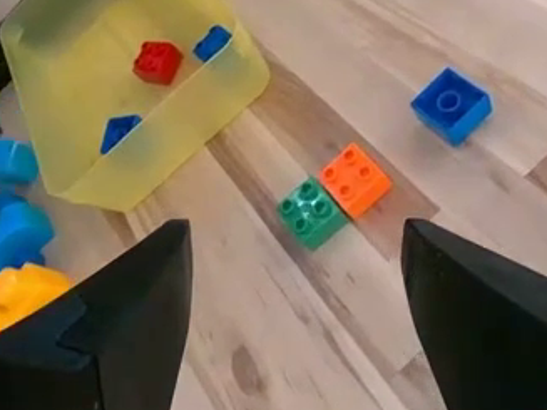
Q1. Distance from camera: which is greater, the red block seen at (159,61) or the small blue block seen at (452,104)?
A1. the red block

Q2. To pick up the small blue block seen at (452,104), how wide is it across?
A2. 3.7 centimeters

Q3. The small blue block seen at (452,104) to the red block seen at (159,61), how far?
A3. 25.5 centimeters

